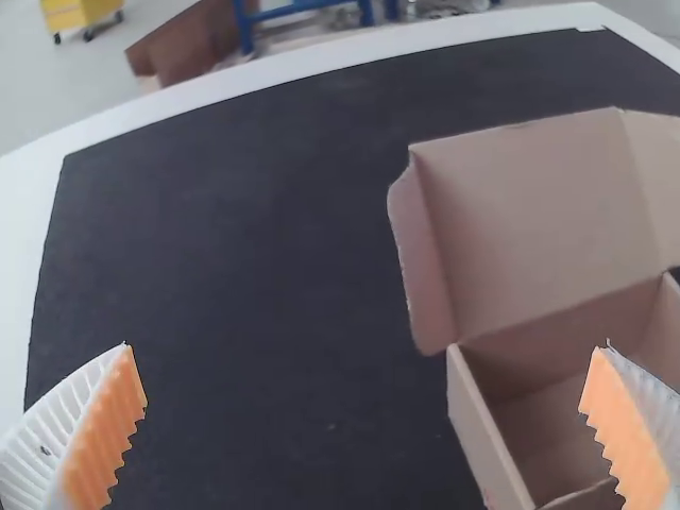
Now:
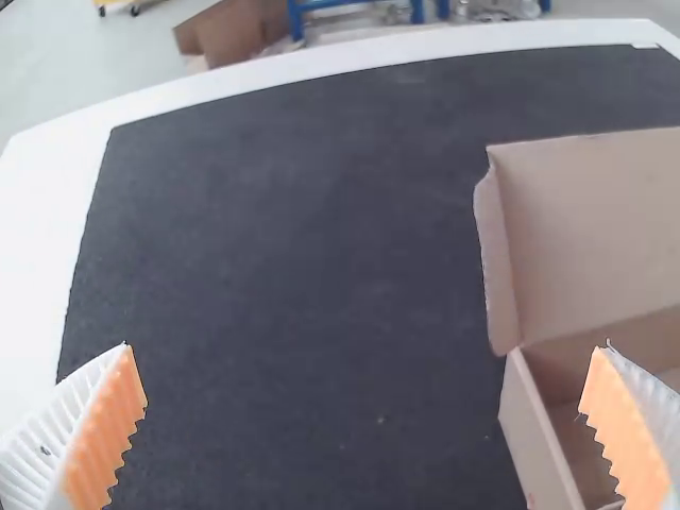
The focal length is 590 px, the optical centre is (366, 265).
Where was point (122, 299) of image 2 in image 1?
[81, 323]
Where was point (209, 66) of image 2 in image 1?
[162, 85]
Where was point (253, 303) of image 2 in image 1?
[203, 318]
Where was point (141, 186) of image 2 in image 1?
[94, 211]
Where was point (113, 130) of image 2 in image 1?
[66, 158]
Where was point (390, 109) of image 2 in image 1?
[332, 115]
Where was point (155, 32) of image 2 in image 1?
[109, 55]
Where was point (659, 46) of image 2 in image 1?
[605, 27]
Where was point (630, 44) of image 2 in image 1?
[575, 28]
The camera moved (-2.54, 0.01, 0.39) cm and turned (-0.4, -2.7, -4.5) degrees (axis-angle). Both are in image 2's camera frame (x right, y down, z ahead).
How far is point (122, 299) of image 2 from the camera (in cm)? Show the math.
Match in image 1: (81, 323)
Lens distortion: too large to triangulate
Estimated depth ≈ 54.0 cm
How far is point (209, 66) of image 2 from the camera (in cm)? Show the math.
Match in image 1: (162, 85)
Lens distortion: too large to triangulate
Estimated depth ≈ 248.3 cm
